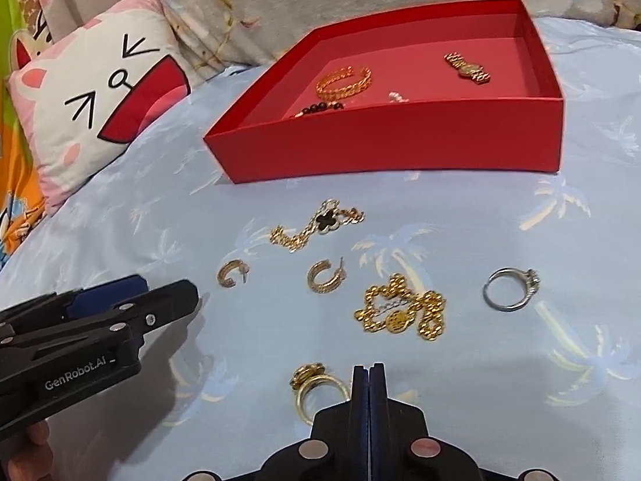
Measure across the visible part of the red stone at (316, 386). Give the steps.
Actual size ≈ 1.9 cm
Endpoints: (294, 401), (333, 375)
Apparent size = √((333 − 294)² + (401 − 375)²) = 47 px
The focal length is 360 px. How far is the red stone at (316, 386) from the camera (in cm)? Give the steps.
Depth = focal length × actual size / apparent size = 360 × 1.9 / 47 = 14.6 cm
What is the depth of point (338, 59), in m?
0.38
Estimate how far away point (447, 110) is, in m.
0.17
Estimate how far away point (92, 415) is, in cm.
15.2
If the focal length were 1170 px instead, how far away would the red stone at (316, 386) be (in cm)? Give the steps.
Depth = focal length × actual size / apparent size = 1170 × 1.9 / 47 = 47.3 cm
